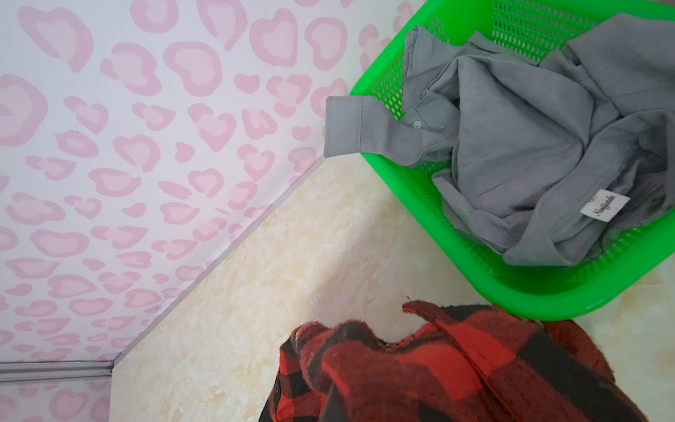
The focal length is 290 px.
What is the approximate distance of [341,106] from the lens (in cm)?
40.0

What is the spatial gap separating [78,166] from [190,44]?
247 mm

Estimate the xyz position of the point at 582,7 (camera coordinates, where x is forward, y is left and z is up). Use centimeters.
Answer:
(27.7, -24.3, 18.9)

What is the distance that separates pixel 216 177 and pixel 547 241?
20.38 inches

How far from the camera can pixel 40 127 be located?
407 mm

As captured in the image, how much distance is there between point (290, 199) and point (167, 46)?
11.43 inches

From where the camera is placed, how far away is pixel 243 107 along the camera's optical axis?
18.91 inches

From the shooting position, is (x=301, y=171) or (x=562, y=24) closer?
(x=562, y=24)

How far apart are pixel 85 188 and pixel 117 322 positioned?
39.5cm

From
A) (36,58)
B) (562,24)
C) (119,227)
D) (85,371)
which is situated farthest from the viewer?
(85,371)

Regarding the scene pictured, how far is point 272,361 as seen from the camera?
1.545 ft

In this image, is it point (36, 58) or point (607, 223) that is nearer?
point (607, 223)

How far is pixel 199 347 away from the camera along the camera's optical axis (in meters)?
0.589

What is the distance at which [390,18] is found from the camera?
18.33 inches

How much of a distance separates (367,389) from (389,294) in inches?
13.02

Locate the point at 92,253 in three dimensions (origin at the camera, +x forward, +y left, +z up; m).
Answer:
(0.563, 0.460, -0.075)

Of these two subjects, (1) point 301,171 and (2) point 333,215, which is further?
(1) point 301,171

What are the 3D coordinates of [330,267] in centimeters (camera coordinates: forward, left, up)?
(46.6, 0.9, -8.7)

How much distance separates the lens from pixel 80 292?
24.15 inches

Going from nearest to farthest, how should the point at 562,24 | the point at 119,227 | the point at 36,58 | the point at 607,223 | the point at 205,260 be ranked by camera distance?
the point at 607,223 → the point at 562,24 → the point at 36,58 → the point at 119,227 → the point at 205,260

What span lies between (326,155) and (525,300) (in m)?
0.274

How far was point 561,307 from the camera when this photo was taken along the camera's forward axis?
207mm

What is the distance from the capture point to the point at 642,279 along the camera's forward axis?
25.0 cm
